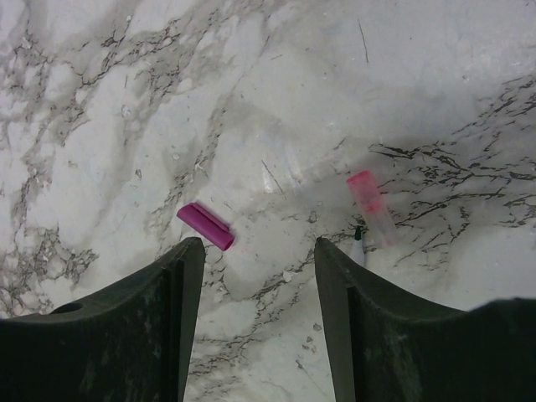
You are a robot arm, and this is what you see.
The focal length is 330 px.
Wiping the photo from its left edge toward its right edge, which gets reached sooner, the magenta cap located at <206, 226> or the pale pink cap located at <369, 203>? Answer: The magenta cap
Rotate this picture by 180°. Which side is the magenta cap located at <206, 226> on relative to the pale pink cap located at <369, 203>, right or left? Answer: Right
